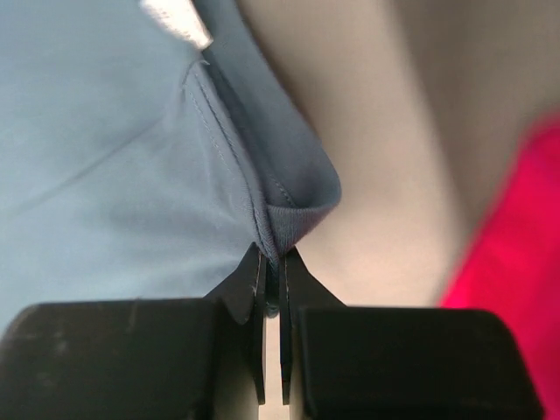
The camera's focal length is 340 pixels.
What is the depth value of the hem at [292, 220]?
roughly 134 millimeters
How far from the camera would you say the small white label at [178, 22] is?
roughly 132 millimeters
How far away from the viewer does the point at [101, 220] sit?
roughly 186 millimeters
Compared with the point at [207, 255], is the point at [168, 31] farther from the camera? True or false?
false
What's the range from the camera to the point at [442, 280]?
roughly 166 millimeters
What distance is the point at [218, 206] from the camera at?
roughly 163 millimeters
If I'm looking through this camera, how far away is the point at [392, 130]?
roughly 138 millimeters
